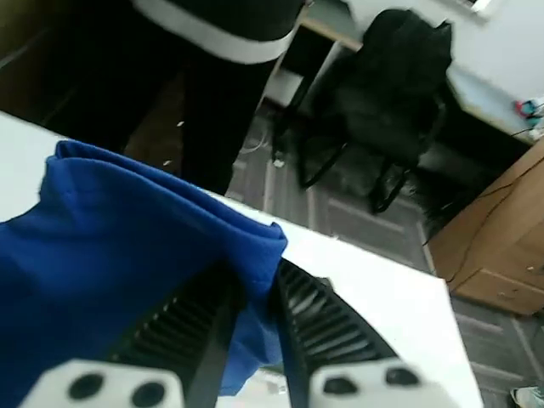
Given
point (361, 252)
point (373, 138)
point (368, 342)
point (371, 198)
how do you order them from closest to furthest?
point (368, 342), point (361, 252), point (373, 138), point (371, 198)

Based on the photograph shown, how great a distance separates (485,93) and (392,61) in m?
0.529

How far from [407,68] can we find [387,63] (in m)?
0.097

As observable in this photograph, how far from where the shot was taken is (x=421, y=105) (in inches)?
71.66

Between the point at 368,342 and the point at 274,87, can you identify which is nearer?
the point at 368,342

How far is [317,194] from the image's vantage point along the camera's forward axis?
76.47 inches

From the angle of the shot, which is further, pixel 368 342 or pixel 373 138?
pixel 373 138

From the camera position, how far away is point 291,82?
2.085 m

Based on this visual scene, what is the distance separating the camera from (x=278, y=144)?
6.774 ft

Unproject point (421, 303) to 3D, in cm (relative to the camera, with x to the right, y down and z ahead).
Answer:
(21.9, 15.5, 59.8)

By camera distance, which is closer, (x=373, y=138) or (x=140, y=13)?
(x=140, y=13)

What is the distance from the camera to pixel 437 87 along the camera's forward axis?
177.1cm

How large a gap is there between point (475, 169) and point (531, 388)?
1.067 meters

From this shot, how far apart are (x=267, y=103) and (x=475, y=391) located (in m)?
1.928

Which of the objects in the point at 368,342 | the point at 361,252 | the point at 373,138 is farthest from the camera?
the point at 373,138

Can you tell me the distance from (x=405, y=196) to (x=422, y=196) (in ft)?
0.439

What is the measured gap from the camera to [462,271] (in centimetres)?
179.9

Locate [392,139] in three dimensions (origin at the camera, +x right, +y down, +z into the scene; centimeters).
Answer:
(49.4, -28.4, 169.1)

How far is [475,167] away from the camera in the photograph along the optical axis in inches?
81.14

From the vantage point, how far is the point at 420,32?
1.687 m

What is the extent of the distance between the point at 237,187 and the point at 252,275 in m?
1.618

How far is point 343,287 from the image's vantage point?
0.553 meters

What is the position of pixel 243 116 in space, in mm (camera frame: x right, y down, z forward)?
(-81, -193, 847)
